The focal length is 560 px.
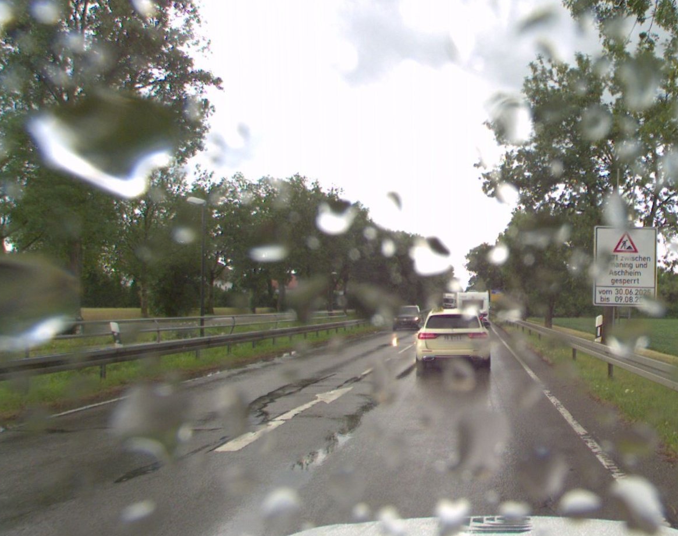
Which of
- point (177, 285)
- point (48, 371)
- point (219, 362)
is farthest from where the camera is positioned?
point (177, 285)

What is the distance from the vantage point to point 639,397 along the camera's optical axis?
24.9ft

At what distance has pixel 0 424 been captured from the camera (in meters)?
9.23

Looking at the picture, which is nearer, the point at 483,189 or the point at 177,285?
the point at 483,189

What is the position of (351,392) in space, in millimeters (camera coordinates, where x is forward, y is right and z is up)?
(10211, 307, -2206)

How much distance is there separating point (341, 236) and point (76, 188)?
25.7 meters

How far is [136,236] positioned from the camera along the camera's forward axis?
43883 mm

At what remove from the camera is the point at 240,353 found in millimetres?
18718

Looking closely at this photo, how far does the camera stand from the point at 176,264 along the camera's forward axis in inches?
2105

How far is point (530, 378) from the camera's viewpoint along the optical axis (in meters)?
10.9

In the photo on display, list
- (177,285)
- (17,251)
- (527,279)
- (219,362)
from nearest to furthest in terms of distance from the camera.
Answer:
(219,362) → (17,251) → (527,279) → (177,285)

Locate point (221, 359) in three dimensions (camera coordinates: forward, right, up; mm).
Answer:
(16819, -3013, -2560)

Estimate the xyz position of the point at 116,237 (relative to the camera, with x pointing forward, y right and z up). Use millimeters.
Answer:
(41368, -13542, 1792)

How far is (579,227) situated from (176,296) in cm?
4039

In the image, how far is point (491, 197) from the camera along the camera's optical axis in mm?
25738

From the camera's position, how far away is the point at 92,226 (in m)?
33.7

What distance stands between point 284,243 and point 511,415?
44.8 meters

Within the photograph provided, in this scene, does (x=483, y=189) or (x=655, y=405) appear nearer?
(x=655, y=405)

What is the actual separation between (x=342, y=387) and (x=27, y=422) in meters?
4.70

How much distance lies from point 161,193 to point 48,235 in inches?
414

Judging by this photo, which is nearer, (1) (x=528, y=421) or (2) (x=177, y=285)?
(1) (x=528, y=421)

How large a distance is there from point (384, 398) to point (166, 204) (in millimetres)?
39218

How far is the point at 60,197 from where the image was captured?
32397mm
